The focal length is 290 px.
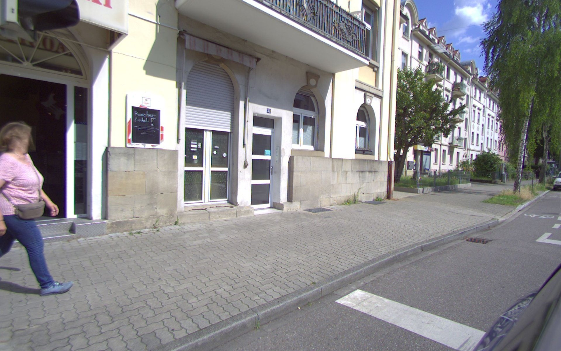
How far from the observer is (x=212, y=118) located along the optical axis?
6713 mm

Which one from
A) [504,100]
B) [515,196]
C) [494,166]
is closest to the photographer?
[515,196]

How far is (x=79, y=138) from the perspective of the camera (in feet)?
16.8

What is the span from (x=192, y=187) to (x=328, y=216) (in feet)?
11.5

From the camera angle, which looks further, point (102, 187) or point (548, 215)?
point (548, 215)

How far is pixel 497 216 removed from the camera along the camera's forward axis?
371 inches

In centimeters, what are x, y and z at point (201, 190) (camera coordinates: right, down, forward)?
(-173, 41, 665)

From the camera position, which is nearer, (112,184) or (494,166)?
(112,184)

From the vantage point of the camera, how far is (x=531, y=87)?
44.9 feet

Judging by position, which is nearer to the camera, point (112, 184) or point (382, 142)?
point (112, 184)

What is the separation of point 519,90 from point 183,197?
1786cm

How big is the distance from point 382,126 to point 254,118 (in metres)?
6.33

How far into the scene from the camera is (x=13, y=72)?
4455 millimetres

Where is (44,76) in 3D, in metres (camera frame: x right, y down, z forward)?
(-3.78, -1.49, 4.72)

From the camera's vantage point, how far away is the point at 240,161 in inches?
278

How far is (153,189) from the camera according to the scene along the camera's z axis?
5.50 meters

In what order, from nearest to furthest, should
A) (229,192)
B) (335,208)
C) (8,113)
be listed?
(229,192) → (335,208) → (8,113)

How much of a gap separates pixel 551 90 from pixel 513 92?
6.10 ft

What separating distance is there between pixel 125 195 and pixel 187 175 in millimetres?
1474

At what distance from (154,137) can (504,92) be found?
18.7m

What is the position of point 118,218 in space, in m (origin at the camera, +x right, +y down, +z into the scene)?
(-2.78, 0.77, 5.09)

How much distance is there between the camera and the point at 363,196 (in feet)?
35.1

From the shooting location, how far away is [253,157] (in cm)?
766
